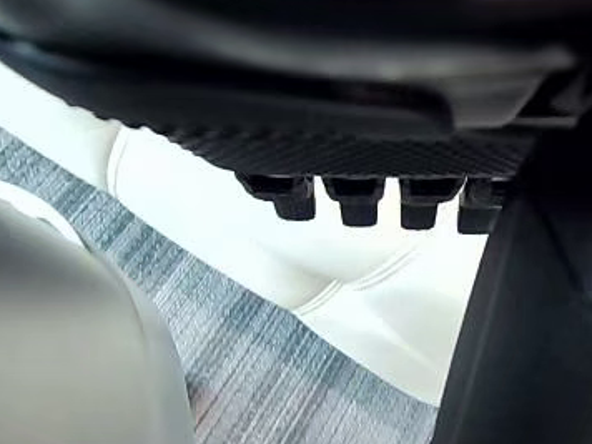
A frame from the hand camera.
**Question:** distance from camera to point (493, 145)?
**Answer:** Around 5.9 cm.

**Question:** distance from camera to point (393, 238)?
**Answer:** Around 28.4 cm.

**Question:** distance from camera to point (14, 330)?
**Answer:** Around 13.2 cm.

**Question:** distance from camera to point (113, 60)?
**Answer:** Around 6.0 cm.

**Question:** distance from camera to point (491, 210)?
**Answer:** Around 9.3 cm.

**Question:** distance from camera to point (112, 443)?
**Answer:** Around 14.6 cm.

